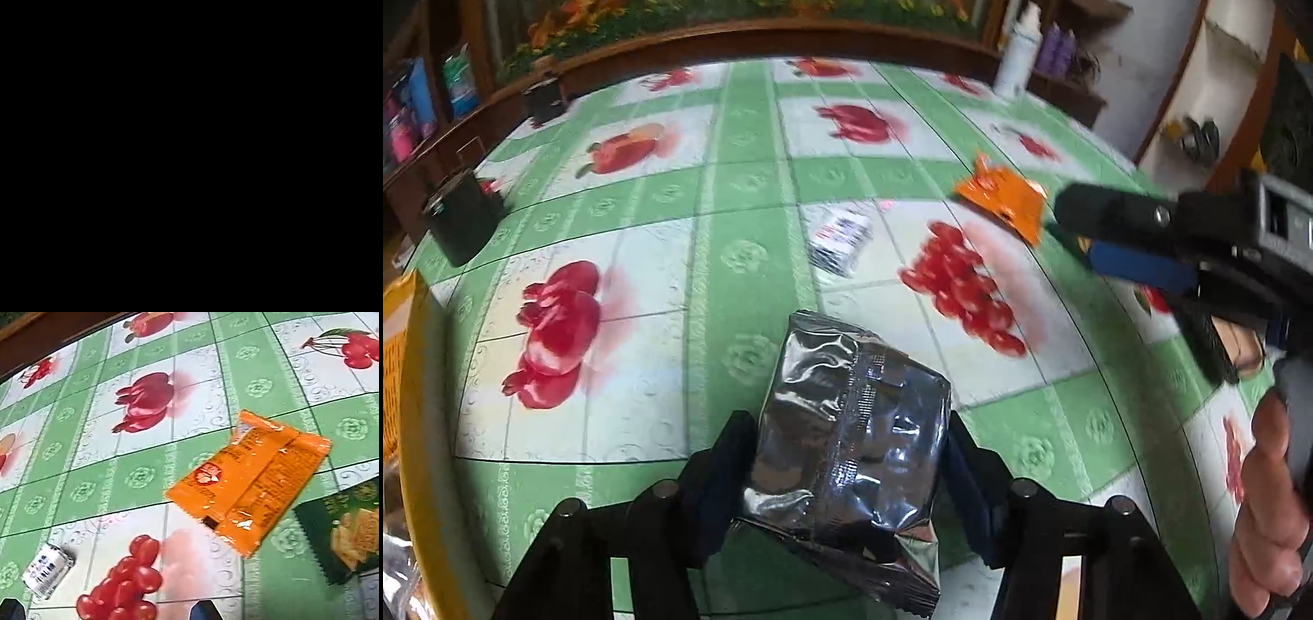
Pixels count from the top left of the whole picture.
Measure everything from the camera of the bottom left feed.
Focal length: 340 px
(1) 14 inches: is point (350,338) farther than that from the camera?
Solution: no
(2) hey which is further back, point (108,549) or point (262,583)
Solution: For point (108,549) versus point (262,583), the deeper object is point (108,549).
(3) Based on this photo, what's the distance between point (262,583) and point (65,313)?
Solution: The real-world distance between point (262,583) and point (65,313) is approximately 46.0 inches.
